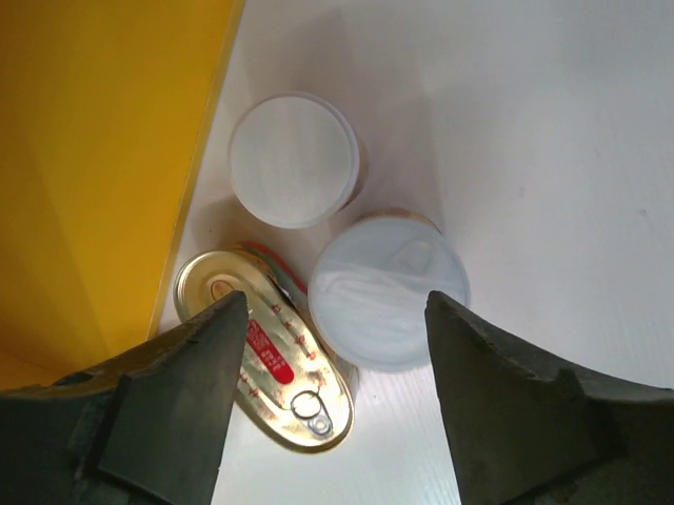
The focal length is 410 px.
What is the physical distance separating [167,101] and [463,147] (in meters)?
0.20

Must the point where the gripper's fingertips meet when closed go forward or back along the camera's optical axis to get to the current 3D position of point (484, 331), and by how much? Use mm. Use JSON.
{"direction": "back", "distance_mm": 47}

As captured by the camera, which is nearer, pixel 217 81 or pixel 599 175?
pixel 599 175

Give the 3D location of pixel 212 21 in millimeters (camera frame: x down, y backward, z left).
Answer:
(-148, -260, 82)

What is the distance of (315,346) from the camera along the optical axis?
0.25m

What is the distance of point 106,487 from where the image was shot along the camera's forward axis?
0.207ft

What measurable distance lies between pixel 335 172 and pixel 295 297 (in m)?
0.09

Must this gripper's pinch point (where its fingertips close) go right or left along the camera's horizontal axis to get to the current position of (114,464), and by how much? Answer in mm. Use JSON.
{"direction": "left", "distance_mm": 32}

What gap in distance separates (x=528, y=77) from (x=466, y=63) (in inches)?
1.48

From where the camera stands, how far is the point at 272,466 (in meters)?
0.32

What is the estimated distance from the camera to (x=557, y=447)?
0.200 ft

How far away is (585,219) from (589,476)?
23.1 centimetres

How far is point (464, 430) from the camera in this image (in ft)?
0.34

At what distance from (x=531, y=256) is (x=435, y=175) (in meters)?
0.08

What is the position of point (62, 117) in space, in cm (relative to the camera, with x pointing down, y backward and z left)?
(-9.5, -28.6, 19.5)

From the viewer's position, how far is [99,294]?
0.30 m

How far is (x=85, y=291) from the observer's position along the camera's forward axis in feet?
1.00

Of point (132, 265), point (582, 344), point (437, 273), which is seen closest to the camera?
point (437, 273)

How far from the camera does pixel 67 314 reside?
12.25 inches

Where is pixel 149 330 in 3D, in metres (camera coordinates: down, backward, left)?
(0.059, -0.306, 0.143)

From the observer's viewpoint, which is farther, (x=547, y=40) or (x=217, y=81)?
(x=217, y=81)

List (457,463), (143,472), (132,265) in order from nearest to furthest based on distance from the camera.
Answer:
(143,472)
(457,463)
(132,265)

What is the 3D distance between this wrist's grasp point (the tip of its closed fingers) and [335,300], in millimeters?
46

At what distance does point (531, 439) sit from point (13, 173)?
14.46 inches

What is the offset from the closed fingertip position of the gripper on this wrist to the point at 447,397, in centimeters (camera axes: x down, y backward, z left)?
(2.5, 3.0, -3.3)

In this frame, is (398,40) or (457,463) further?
(398,40)

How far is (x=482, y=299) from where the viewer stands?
0.885 ft
